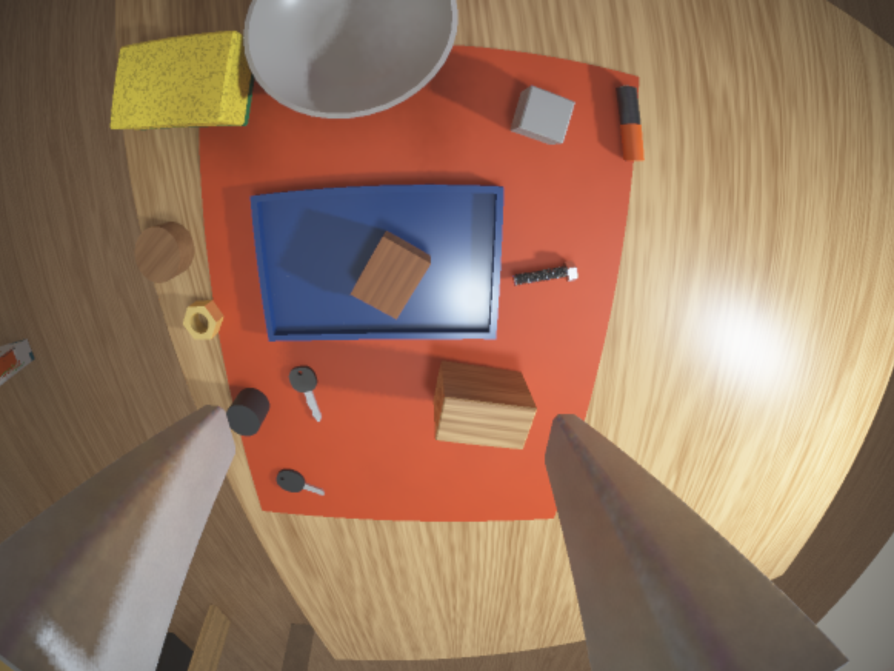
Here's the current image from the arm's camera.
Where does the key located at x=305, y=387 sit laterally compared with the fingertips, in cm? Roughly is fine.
Laterally, the key located at x=305, y=387 lies away from the gripper tips by 8 cm to the left.
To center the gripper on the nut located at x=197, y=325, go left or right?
Relative to my fingers, the nut located at x=197, y=325 is on my left.
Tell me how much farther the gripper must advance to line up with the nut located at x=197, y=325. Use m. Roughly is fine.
The axial distance from the jaws to the nut located at x=197, y=325 is 0.17 m.
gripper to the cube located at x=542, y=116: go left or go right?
Relative to my fingers, the cube located at x=542, y=116 is on my right.
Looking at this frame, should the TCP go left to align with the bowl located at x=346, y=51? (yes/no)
yes
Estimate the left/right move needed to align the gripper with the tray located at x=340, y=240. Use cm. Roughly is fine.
The TCP must translate sideways to align with the tray located at x=340, y=240, by 4 cm to the left.
